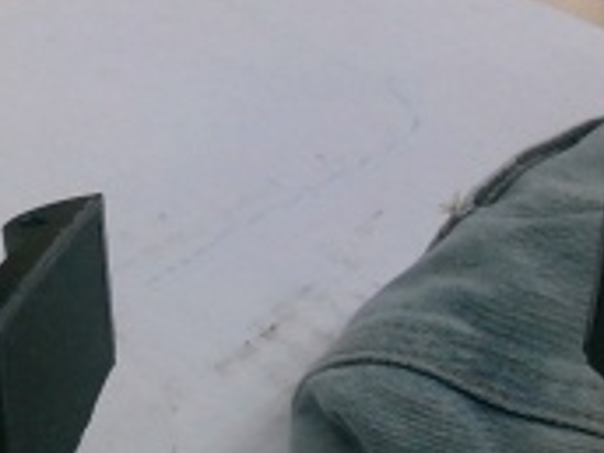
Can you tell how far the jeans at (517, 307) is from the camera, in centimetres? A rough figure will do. about 15 centimetres
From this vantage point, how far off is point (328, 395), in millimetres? about 139 millimetres
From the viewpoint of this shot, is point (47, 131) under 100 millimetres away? nope
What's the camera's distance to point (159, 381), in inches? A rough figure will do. about 8 inches
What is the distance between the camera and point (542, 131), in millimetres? about 366 millimetres
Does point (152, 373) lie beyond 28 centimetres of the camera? nope
